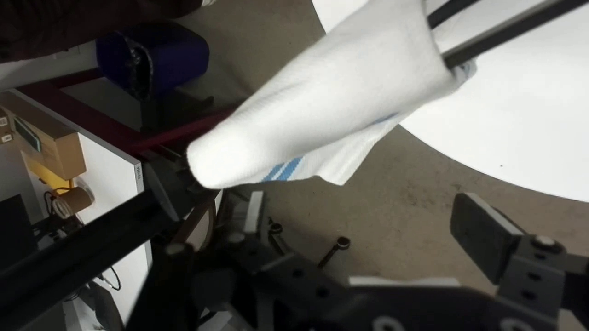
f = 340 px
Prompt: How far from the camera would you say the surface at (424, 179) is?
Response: About 1.4 m

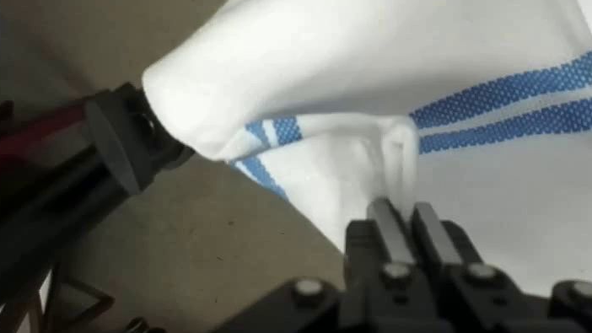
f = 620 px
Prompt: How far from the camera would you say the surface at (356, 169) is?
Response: About 0.2 m

